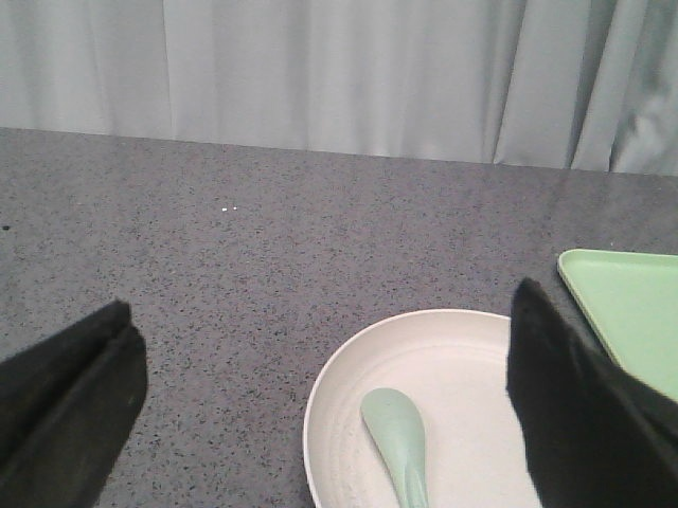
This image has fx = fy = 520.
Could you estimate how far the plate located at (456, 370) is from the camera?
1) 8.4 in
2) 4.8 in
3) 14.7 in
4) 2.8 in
3
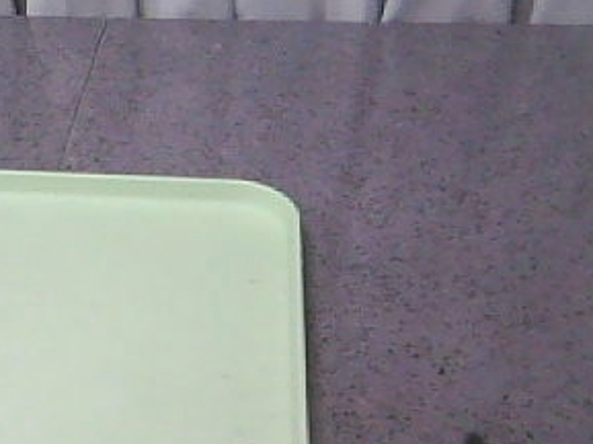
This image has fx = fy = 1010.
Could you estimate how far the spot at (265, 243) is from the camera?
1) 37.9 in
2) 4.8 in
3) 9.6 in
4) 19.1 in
4
